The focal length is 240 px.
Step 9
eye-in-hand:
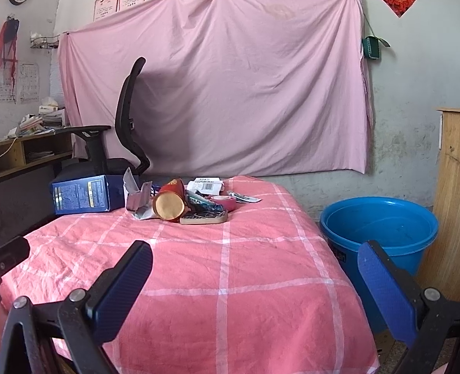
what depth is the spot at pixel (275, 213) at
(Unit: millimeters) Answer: 368 mm
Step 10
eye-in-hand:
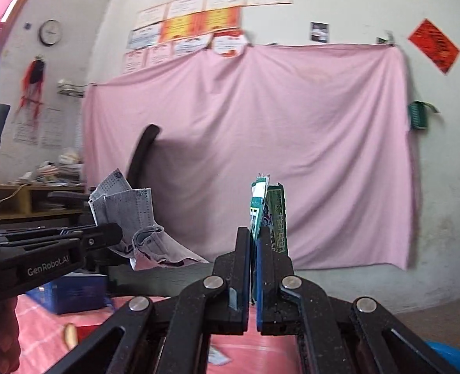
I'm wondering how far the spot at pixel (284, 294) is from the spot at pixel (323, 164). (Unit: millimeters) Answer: 997 mm
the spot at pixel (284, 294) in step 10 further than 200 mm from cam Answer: No
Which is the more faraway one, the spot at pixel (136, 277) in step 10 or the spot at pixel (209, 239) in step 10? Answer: The spot at pixel (136, 277) in step 10
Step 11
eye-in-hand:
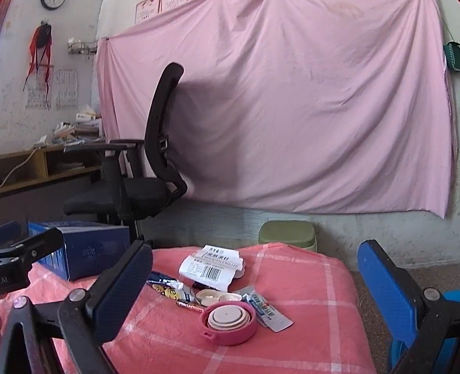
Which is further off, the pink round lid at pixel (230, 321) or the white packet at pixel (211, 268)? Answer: The white packet
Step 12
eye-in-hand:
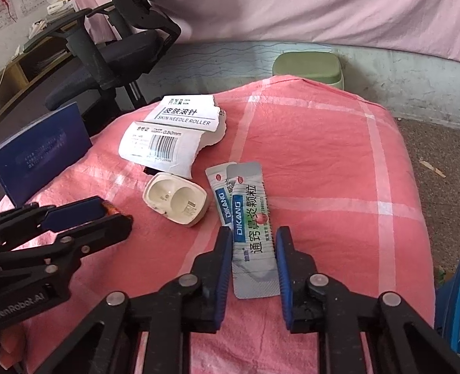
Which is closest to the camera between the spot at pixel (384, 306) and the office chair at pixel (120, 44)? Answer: The spot at pixel (384, 306)
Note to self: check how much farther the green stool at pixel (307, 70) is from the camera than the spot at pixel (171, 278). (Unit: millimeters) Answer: 518 mm
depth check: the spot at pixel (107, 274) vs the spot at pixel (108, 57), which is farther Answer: The spot at pixel (108, 57)
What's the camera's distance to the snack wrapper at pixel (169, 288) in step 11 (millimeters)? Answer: 269 mm
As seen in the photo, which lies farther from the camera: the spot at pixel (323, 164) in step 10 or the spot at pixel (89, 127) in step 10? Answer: The spot at pixel (89, 127) in step 10
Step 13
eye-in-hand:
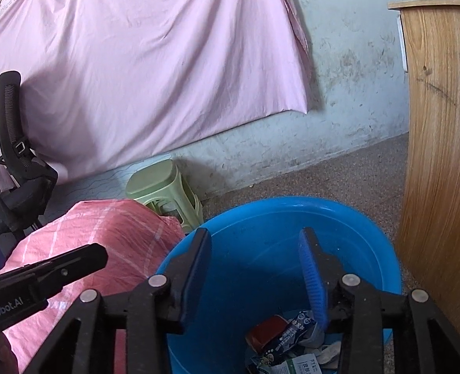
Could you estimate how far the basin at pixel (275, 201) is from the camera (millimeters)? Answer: 312 mm
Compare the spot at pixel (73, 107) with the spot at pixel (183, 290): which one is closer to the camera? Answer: The spot at pixel (183, 290)
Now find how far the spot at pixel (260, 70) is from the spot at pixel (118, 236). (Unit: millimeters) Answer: 856 mm
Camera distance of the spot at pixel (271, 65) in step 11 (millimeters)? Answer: 923 mm
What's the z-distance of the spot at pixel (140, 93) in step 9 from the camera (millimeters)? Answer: 1195 mm
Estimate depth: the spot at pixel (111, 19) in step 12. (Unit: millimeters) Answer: 779 mm
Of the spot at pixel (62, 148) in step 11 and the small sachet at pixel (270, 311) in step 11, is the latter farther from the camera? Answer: No
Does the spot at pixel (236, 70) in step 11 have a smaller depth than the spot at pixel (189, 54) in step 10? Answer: Yes
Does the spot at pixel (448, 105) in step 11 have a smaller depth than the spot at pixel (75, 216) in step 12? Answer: No
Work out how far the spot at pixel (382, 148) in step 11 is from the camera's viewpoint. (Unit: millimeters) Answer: 813 mm
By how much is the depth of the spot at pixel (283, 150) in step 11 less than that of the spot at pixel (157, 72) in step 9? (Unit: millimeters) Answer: 175 mm
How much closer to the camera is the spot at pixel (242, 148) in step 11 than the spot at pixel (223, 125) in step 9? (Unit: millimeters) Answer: 177 mm
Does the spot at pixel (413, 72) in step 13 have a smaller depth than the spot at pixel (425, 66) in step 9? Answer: Yes
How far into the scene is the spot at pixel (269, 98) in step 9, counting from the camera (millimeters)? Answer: 1155 mm
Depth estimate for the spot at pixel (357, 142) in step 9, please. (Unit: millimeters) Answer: 1135 mm
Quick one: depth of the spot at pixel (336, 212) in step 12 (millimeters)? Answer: 119 mm
